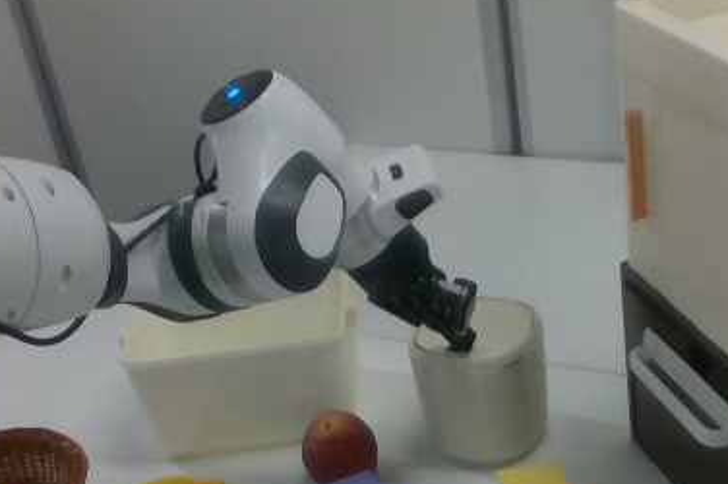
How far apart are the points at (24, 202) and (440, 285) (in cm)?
45.3
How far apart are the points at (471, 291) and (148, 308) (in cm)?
29.0
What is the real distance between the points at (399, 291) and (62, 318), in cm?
37.9
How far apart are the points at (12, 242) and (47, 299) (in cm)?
4.3
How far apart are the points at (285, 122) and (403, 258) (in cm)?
17.6
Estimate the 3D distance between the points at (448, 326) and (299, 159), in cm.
26.5
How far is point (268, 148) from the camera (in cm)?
90.5
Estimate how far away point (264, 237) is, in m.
0.884
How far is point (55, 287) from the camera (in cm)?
70.7
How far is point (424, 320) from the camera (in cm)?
114.0
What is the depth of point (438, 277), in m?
1.078
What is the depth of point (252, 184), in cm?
89.3
